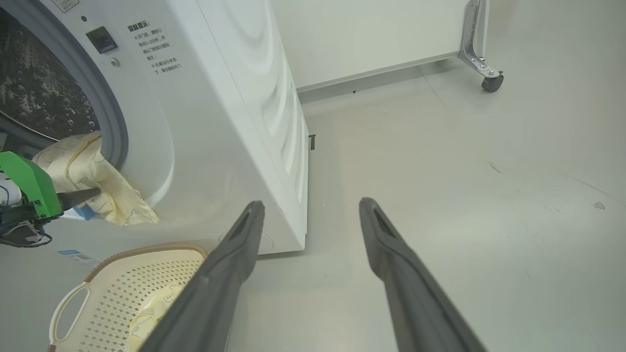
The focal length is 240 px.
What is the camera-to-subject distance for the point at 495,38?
1.002 metres

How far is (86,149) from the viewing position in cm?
39.6

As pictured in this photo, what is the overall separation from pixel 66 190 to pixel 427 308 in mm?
540

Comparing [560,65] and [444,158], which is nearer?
[444,158]

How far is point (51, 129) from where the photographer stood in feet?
1.472

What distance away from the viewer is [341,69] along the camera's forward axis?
86.8 cm

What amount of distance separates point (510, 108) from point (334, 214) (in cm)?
62.2

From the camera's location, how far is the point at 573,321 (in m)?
0.349

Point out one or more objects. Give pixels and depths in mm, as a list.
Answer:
- washing machine [220, 122]: 286 mm

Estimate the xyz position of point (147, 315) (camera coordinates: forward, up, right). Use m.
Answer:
(0.505, -0.304, -0.356)

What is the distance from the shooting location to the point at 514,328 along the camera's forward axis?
1.201ft

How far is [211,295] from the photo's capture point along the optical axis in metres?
0.065

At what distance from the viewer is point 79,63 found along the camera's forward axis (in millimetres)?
250

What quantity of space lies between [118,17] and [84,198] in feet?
0.945

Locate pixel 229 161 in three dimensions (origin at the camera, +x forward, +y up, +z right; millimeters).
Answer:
(331, 19, -115)

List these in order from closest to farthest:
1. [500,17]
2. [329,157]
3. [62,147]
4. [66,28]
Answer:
[66,28] → [62,147] → [329,157] → [500,17]

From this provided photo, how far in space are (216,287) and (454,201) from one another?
0.596 metres
